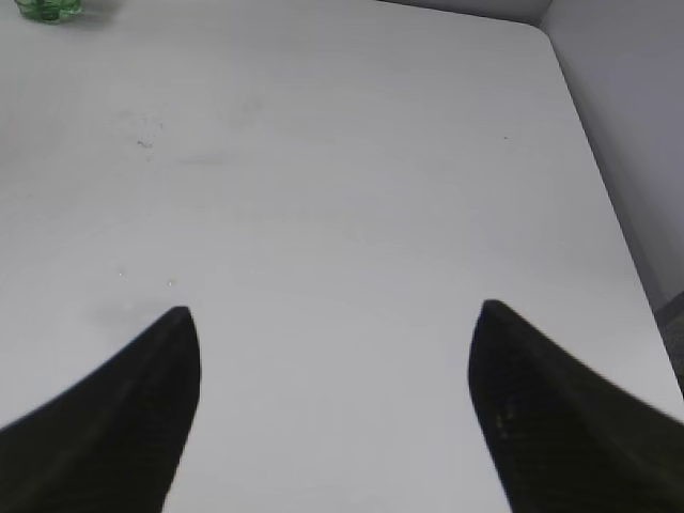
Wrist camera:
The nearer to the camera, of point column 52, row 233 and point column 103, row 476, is point column 103, row 476.
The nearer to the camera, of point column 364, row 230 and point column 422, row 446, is point column 422, row 446.
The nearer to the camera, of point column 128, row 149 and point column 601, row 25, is point column 128, row 149.
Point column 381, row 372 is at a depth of 331 millimeters.
